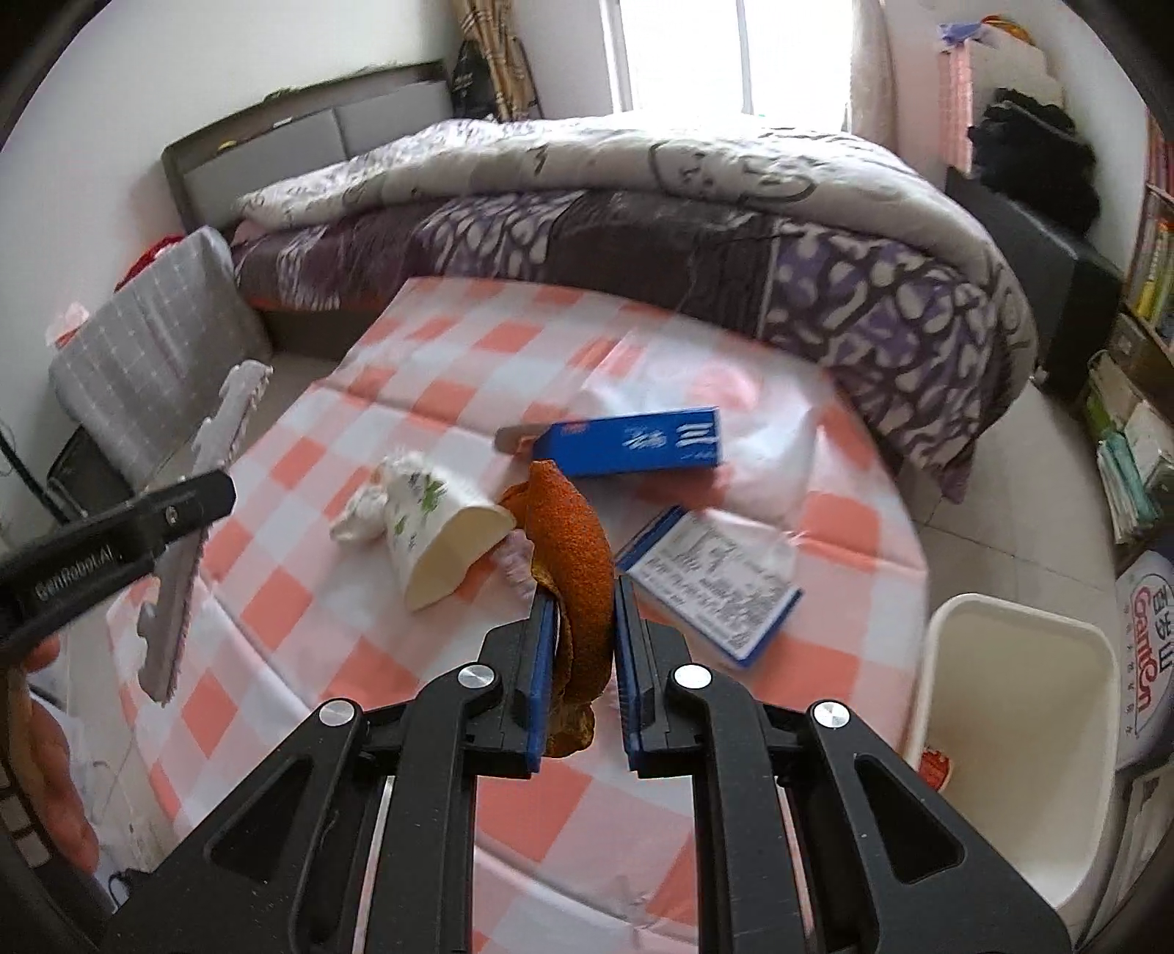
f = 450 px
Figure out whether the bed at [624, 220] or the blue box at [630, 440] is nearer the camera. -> blue box
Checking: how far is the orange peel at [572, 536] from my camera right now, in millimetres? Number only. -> 111
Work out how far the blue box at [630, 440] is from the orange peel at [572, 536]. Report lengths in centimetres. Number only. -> 17
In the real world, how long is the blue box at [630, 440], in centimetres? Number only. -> 12
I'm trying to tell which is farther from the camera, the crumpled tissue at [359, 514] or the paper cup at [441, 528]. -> crumpled tissue
